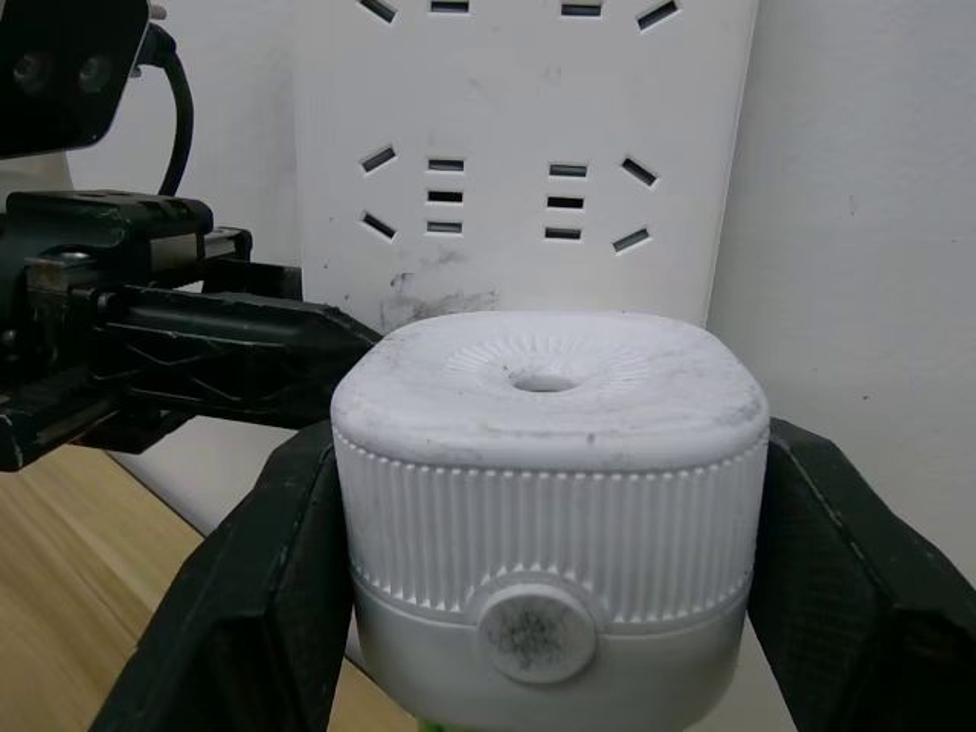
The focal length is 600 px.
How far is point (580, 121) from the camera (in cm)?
10.4
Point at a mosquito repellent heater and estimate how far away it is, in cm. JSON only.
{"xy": [548, 456], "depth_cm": 6.1}
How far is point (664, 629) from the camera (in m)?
0.066
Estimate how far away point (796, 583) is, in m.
0.071
